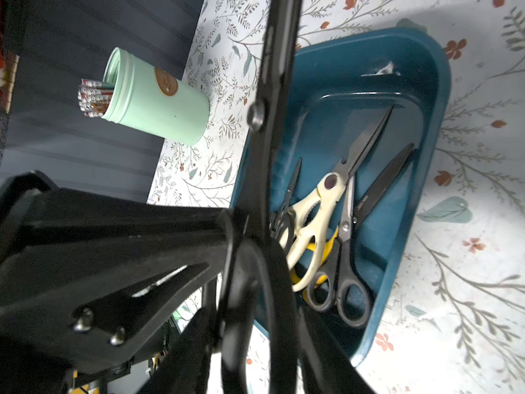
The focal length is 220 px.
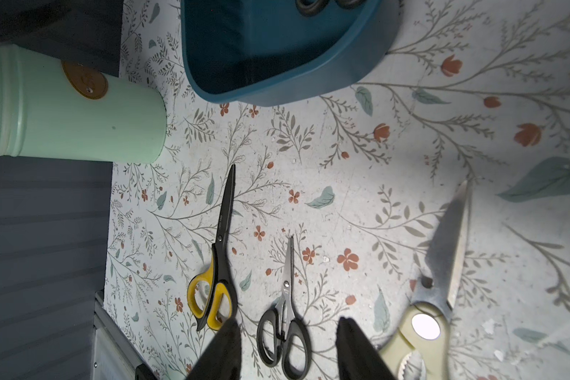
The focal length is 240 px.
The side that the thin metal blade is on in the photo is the right.
